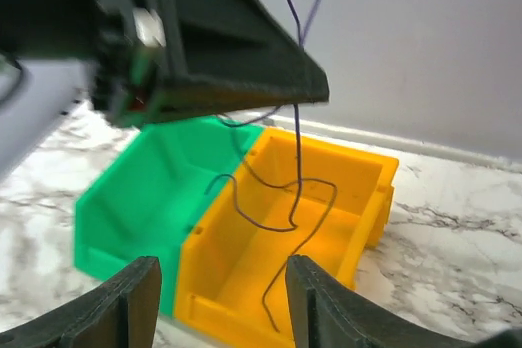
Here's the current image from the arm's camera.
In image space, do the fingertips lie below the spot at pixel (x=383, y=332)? no
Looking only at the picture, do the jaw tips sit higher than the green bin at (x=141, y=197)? no
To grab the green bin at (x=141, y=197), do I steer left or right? left
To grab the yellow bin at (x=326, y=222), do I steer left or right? right
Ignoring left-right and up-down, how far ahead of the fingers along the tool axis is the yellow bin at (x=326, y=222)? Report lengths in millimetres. 154 mm
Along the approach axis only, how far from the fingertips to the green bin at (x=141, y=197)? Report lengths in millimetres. 191 mm
